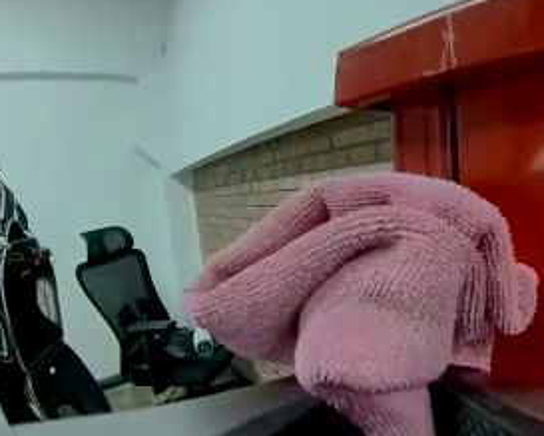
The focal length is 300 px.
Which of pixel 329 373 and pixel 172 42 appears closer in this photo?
pixel 329 373

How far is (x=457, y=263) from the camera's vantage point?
0.064 metres

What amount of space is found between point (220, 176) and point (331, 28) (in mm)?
1133

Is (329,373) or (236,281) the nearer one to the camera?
(329,373)

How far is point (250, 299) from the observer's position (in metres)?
0.089

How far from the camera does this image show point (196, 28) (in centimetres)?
157.1

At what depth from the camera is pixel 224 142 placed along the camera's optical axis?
1.301 meters

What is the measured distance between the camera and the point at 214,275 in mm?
101

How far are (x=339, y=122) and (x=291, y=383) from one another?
0.857 metres

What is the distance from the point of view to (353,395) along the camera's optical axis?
0.212 ft

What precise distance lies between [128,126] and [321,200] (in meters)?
2.355

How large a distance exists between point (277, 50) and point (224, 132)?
468 millimetres

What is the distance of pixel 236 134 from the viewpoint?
3.930 ft

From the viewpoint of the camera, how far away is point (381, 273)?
0.067 m

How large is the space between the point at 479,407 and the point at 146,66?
2522 mm

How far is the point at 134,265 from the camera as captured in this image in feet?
6.055

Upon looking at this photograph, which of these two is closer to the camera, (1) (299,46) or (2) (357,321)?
(2) (357,321)

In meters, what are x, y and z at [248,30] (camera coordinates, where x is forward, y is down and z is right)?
(1.067, -0.679, -0.130)

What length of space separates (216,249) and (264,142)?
89.4 cm

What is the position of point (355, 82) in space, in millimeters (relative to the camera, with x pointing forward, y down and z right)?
(95, -46, 26)

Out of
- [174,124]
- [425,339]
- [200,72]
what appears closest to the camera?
[425,339]

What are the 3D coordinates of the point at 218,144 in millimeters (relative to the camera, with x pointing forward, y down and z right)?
(1359, -311, -238)

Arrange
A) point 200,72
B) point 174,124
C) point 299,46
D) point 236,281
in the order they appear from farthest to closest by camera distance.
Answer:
point 174,124
point 200,72
point 299,46
point 236,281
